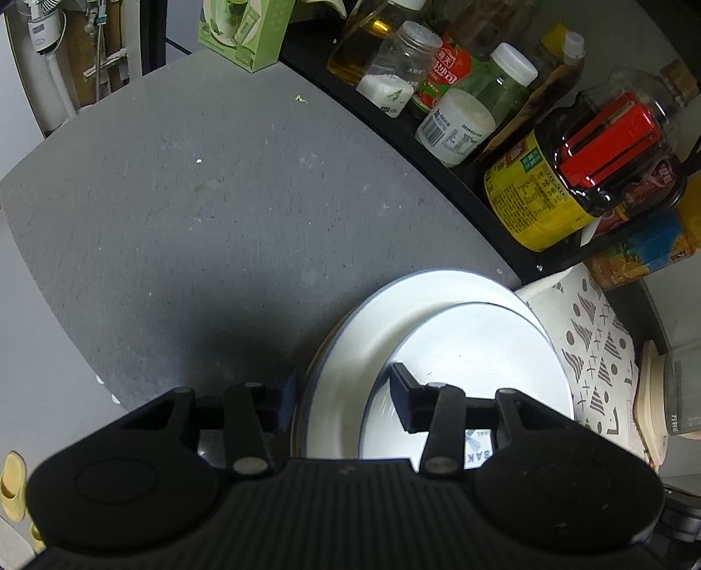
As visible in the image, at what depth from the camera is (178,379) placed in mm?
164

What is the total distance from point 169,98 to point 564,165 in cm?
32.1

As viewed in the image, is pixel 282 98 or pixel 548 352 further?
pixel 282 98

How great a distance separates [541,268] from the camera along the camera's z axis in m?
0.26

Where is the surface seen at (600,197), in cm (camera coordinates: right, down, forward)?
(20.5, -7.5, 19.4)

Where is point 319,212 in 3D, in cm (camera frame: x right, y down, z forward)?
(-1.9, -5.7, 22.8)

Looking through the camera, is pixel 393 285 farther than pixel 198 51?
No

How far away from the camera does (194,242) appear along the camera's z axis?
19.0cm

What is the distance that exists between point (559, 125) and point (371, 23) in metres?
0.18

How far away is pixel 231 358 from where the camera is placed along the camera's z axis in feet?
0.58

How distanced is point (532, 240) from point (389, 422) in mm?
203

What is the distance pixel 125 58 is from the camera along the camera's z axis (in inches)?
28.97

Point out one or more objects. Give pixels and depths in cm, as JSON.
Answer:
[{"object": "black shelf", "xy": [434, 165], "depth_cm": 26.3}, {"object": "yellow-labelled dark jug", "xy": [569, 175], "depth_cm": 19.0}, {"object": "plate", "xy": [438, 333], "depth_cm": 18.0}, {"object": "green box", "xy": [241, 31], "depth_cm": 21.0}]

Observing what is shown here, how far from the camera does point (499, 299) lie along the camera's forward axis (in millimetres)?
198

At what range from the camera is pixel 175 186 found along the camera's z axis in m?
0.19

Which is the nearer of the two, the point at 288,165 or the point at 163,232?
the point at 163,232

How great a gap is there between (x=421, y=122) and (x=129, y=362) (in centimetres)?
31.7

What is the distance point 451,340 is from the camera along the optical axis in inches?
7.35
